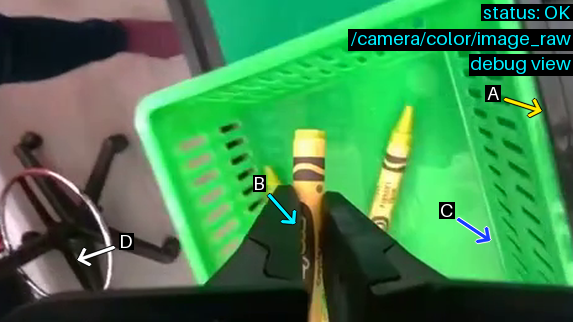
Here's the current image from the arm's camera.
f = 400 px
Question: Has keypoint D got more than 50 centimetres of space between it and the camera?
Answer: Yes

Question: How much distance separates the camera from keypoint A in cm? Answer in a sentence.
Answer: It's about 9.2 centimetres away.

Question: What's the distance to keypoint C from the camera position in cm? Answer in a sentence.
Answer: The depth is 15.6 centimetres.

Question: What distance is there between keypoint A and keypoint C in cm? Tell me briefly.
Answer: approx 7.8 centimetres

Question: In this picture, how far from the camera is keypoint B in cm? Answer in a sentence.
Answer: It's 8.5 centimetres away.

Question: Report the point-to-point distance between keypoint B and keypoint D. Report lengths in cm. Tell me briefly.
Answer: approx 117.6 centimetres

